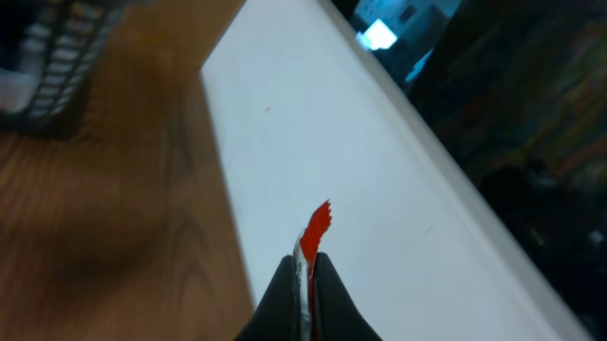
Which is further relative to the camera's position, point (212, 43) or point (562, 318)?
point (212, 43)

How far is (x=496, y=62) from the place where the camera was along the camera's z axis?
54.26 inches

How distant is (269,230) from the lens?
1.753 feet

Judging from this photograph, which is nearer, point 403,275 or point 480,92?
point 403,275

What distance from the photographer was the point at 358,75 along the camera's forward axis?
473mm

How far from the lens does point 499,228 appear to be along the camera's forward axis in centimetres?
33.0

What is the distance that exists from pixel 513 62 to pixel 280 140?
1.35 metres

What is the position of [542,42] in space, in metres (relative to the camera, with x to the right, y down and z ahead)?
(1.064, -0.561, 1.343)

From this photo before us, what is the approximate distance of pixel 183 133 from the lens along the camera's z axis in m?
0.68

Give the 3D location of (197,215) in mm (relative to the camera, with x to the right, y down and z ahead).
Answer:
(-188, 85, 562)

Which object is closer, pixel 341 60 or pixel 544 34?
pixel 341 60

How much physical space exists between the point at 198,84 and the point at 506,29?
1340mm

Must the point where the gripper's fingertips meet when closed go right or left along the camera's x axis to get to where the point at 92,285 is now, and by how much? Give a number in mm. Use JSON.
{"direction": "left", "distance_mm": 261}

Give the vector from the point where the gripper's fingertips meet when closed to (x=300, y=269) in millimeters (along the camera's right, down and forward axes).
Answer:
(0, -6, -8)

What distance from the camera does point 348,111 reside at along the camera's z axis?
0.47m

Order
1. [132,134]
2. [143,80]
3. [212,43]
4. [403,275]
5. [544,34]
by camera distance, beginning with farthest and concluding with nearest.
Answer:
[544,34]
[212,43]
[143,80]
[132,134]
[403,275]

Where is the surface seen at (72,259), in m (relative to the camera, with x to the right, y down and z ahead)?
(-0.290, 0.115, 0.387)

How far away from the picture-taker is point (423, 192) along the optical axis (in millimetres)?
361

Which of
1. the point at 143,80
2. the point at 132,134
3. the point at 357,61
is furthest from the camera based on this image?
the point at 143,80

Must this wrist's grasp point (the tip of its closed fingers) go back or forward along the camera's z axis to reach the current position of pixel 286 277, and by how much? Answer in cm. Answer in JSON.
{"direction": "back", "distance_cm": 1.7}

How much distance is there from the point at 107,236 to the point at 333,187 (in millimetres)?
331

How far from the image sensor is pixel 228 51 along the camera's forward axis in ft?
2.66

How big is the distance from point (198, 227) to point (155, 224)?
76 millimetres

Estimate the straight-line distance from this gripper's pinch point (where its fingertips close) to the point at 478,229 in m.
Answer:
0.28

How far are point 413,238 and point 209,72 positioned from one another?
0.73 m

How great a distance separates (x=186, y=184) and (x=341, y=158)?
31.6 centimetres

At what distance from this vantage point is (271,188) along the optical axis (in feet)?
1.83
